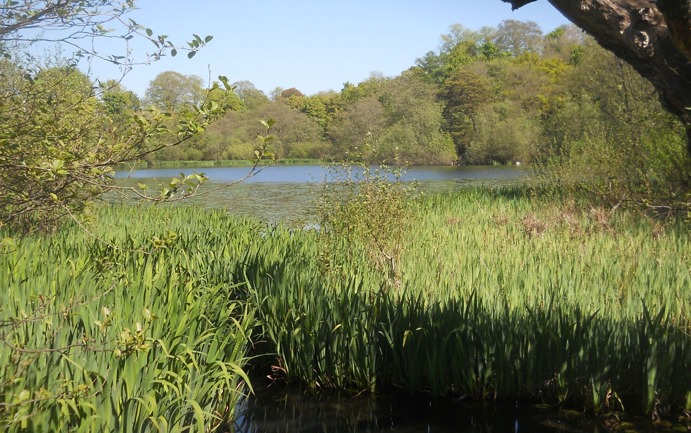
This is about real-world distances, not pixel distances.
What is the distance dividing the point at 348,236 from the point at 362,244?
0.23 meters

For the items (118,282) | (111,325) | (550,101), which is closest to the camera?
(111,325)

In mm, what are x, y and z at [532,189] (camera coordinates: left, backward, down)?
(-4846, -13570, -704)

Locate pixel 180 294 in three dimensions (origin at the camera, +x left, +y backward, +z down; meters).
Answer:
(1.20, -3.81, 0.57)

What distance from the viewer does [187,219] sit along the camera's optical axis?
9.75m

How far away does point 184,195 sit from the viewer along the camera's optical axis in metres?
2.74

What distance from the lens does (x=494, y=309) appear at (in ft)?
13.2

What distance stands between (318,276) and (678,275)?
11.6 ft

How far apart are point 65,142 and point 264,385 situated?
8.36 ft

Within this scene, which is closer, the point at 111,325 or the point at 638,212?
the point at 111,325

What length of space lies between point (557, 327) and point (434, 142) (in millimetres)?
38145

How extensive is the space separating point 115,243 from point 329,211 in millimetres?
2950

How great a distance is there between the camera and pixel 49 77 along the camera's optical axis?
757 centimetres

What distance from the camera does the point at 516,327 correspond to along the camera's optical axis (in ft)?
12.5

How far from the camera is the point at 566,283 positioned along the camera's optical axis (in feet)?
15.4

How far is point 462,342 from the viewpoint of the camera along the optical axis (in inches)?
153

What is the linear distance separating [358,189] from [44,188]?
5006mm

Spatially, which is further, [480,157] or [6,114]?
[480,157]

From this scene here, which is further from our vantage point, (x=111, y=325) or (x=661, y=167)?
(x=661, y=167)

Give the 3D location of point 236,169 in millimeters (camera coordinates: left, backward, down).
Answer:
(8588, -41219, -3677)

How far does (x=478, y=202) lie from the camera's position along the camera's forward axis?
11.9m

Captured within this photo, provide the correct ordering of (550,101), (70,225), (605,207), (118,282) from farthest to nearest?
(550,101) → (605,207) → (70,225) → (118,282)

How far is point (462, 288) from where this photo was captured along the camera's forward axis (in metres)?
4.77
